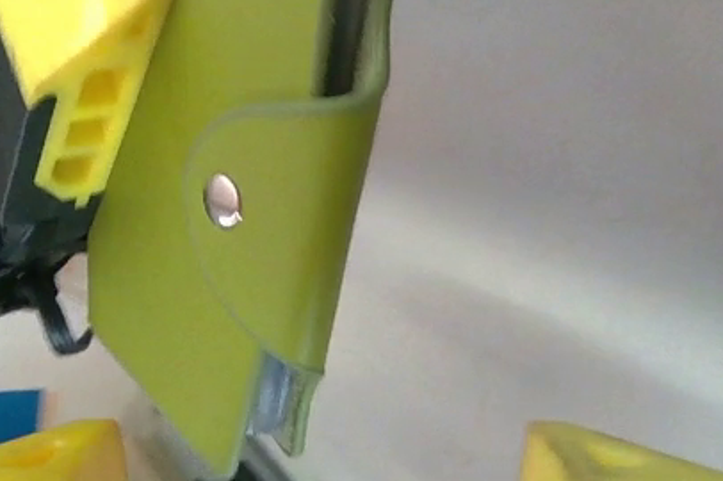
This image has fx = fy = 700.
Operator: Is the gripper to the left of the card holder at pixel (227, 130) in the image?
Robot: no
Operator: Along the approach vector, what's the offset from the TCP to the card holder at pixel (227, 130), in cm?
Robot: 5.0 cm
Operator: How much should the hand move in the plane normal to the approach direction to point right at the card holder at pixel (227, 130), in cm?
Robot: left by 1.7 cm, then up by 2.7 cm
